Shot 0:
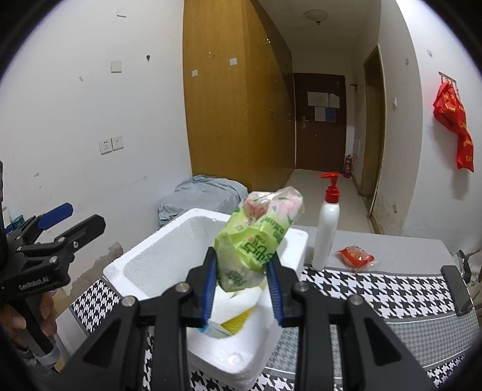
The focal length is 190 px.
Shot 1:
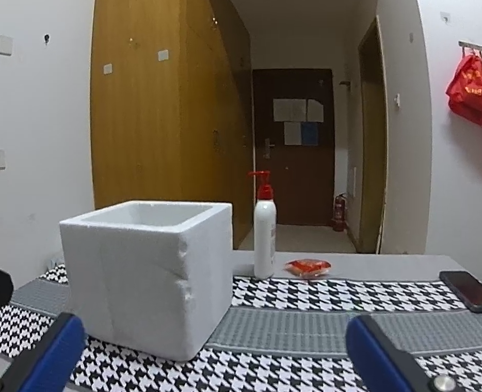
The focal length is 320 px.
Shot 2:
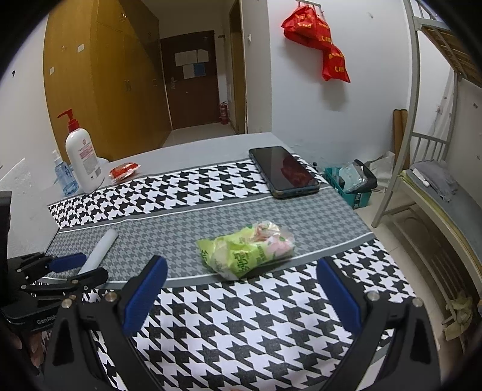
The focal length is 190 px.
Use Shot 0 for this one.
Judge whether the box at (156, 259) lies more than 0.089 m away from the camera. Yes
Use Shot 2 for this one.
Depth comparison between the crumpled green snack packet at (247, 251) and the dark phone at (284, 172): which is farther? The dark phone
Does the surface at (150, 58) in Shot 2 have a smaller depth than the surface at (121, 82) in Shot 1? No
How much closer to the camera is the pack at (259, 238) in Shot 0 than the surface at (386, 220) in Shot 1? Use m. 2.010 m
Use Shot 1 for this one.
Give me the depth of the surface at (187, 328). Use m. About 0.322 m
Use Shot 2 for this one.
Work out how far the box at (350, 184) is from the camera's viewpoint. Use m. About 1.280 m
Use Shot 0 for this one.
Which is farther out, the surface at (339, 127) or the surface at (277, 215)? The surface at (339, 127)
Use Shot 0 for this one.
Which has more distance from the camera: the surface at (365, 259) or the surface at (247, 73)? The surface at (247, 73)
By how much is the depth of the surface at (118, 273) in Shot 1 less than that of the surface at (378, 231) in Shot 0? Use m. 1.145 m
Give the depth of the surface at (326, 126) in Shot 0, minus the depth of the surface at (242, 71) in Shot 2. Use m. 1.054 m
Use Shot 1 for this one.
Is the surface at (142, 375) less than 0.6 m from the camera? Yes
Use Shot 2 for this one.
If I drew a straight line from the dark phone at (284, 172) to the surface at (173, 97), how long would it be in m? About 3.759 m
